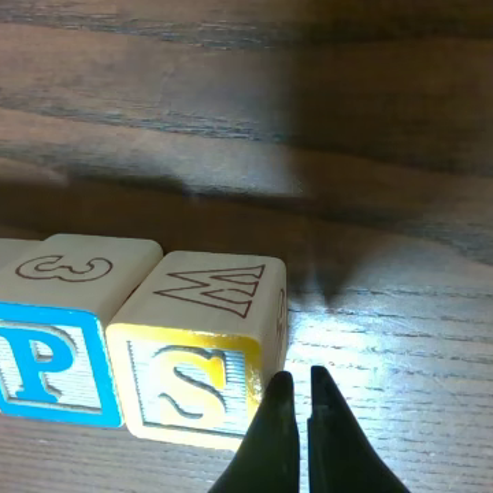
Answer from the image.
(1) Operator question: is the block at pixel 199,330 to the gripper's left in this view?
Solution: Yes.
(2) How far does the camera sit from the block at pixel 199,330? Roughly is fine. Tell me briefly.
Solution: 0.08 m from the camera.
